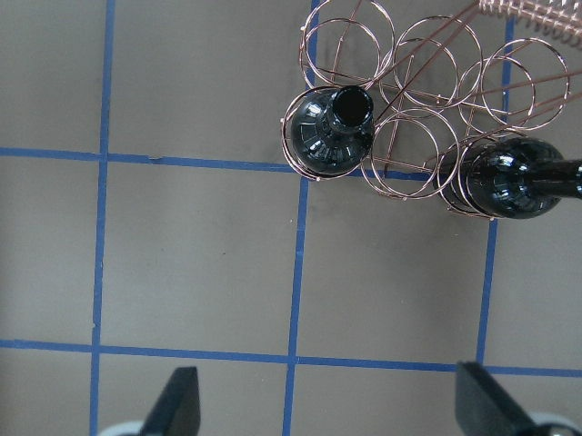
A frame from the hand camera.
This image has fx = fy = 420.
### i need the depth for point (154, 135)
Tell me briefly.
Looks like 50.8 cm.

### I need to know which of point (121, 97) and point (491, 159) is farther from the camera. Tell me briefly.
Looks like point (121, 97).

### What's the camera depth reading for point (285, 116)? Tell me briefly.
Approximately 48.3 cm.

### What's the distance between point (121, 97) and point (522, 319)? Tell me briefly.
About 56.8 cm.

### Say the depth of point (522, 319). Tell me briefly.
About 53.2 cm from the camera.

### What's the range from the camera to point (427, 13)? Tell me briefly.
Around 50.6 cm.

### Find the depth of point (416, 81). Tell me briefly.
About 51.1 cm from the camera.

